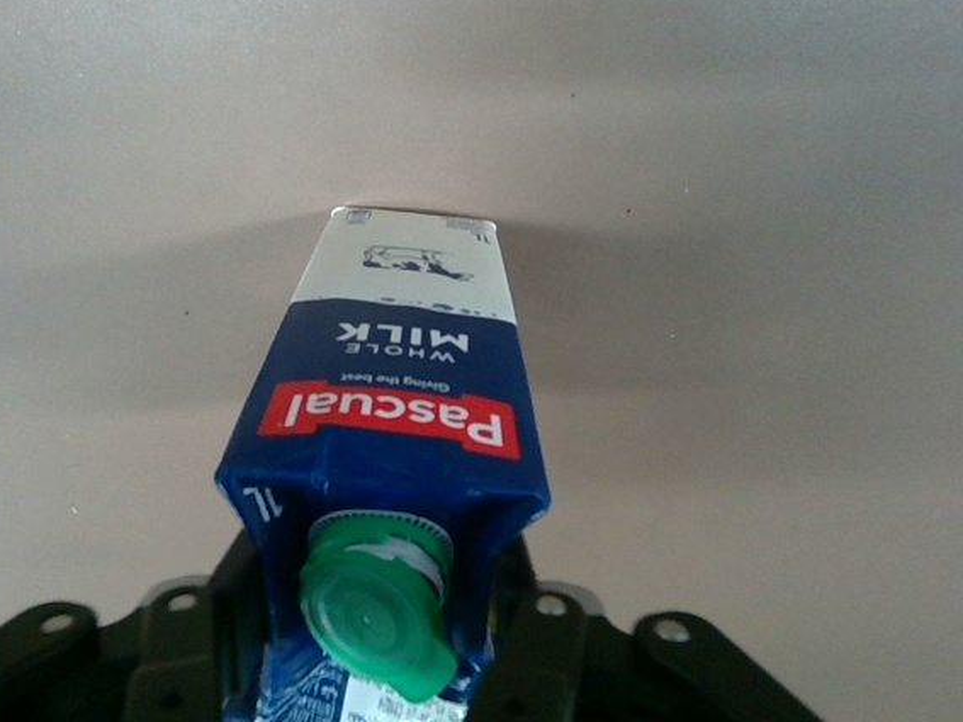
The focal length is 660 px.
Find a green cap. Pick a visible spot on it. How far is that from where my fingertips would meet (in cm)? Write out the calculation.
Where the fingertips would meet: at (383, 570), depth ≈ 16.4 cm
Green cap: at (376, 573), depth ≈ 12.7 cm
Ahead = object depth - fingertip depth = 12.7 - 16.4 = -3.7 cm
Right of the fingertips ≈ 0.1 cm
Down from the fingertips ≈ -1.4 cm
Straight-line distance = √(ahead² + right² + down²) = √((-3.7)² + 0.1² + (-1.4)²) = 4.0 cm
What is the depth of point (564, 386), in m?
0.343
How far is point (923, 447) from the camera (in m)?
0.358
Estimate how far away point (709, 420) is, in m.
0.352
